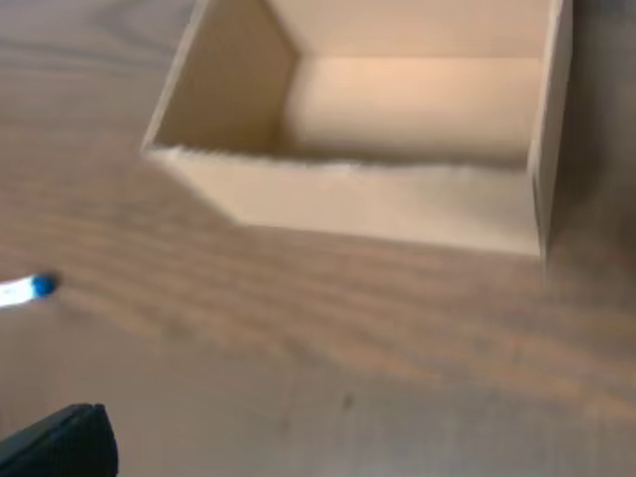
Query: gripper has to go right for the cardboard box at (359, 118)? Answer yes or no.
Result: no
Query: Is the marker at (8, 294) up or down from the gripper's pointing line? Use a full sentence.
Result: In the gripper's own frame, pointing straight at the marker at (8, 294) requires the gripper to move down.
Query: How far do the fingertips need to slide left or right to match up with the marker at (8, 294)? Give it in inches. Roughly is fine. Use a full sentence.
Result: Centering the tool tip on the marker at (8, 294) calls for a sideways translation of 10 inches left.
